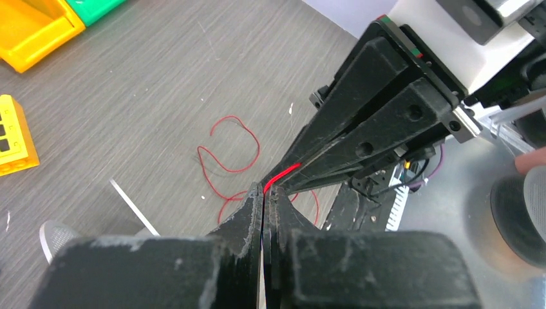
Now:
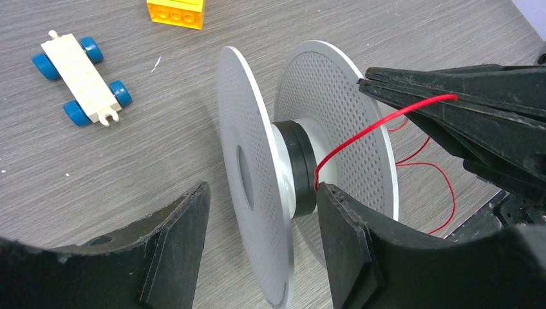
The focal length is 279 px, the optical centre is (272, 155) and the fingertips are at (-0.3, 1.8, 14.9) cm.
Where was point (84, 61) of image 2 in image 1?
out of view
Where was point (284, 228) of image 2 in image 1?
out of view
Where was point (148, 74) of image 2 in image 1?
[4, 235]
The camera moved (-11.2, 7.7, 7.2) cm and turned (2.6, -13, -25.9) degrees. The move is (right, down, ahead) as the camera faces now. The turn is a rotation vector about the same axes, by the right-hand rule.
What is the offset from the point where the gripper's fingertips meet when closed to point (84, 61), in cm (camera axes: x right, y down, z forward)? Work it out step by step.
Match in image 1: out of view, so can't triangulate
Depth ≈ 29.1 cm
Right of the camera ≈ -20.0 cm
Down from the camera ≈ -9.9 cm
From the fingertips = (right, down, depth) - fingertips = (-20.0, -9.9, 29.1) - (-0.3, 1.8, 14.9) = (-19.7, -11.7, 14.2) cm
Between the fingers? no
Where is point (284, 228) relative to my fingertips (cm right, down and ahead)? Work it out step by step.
Match in image 1: out of view, so can't triangulate
Depth ≈ 13.5 cm
Right of the camera = (x - centre x) * depth / focal length = (284 - 272) * 13.5 / 279 = 0.6 cm
Down from the camera = (y - centre y) * depth / focal length = (228 - 155) * 13.5 / 279 = 3.5 cm
From the fingertips = (right, down, depth) - fingertips = (0.6, 3.5, 13.5) - (-0.3, 1.8, 14.9) = (0.9, 1.7, -1.4) cm
Between the fingers? yes
